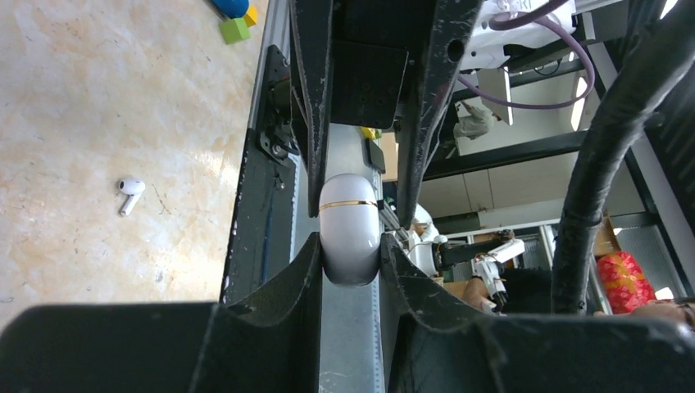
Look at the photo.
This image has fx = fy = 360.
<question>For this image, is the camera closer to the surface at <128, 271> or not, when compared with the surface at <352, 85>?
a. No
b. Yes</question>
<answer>a</answer>
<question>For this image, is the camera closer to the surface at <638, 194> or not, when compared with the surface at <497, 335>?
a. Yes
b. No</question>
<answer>b</answer>
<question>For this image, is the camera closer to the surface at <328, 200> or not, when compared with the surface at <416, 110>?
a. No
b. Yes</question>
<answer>b</answer>
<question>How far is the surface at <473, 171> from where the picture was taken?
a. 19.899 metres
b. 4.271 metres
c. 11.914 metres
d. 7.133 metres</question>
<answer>b</answer>
